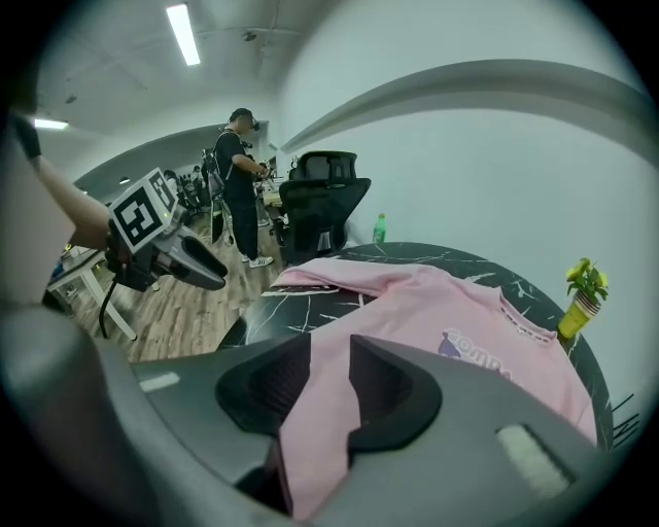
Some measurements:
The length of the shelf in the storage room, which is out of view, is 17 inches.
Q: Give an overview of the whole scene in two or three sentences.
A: A pink top with printed lettering lies on a dark, white-veined table, and the dark jaws of a gripper are in the foreground. On the left, an arm reaches in with another gripper that carries a black and white marker cube. Behind the table are a black office chair, a green bottle, a person in dark clothes and a cap, and a room with wood-look flooring and pale walls.
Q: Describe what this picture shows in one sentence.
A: A gripper's wide-angle camera looks over a pink long-sleeved top spread on a dark marbled round table, with a person standing in the room behind it.
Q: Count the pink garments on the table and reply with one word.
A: One
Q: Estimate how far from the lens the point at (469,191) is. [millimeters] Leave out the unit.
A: 568
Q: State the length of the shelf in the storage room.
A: 17 inches
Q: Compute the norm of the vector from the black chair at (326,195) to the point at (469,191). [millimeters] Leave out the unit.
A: 714
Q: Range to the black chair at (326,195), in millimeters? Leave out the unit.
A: 776
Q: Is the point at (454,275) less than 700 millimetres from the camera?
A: yep
